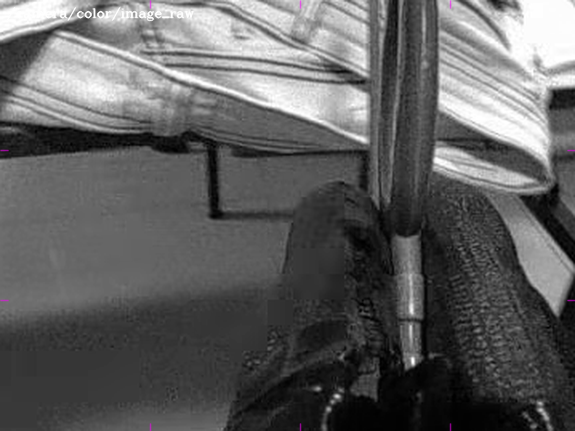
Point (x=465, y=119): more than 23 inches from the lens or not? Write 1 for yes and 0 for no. 0
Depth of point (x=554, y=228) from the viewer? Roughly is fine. About 27 inches
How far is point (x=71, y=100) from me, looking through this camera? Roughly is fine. About 12 inches
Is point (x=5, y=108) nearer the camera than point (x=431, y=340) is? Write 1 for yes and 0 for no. 0
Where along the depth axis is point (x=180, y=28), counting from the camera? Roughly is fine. About 13 inches
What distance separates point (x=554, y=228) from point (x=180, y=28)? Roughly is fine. About 20 inches
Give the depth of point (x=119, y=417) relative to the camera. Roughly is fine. About 37 inches
